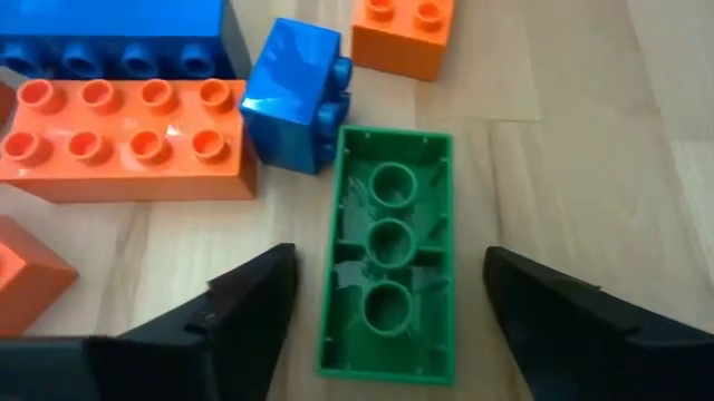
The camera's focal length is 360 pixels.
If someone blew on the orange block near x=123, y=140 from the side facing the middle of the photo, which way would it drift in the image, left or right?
left
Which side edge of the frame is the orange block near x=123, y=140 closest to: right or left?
left
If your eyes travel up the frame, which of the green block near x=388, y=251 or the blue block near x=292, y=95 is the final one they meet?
the blue block
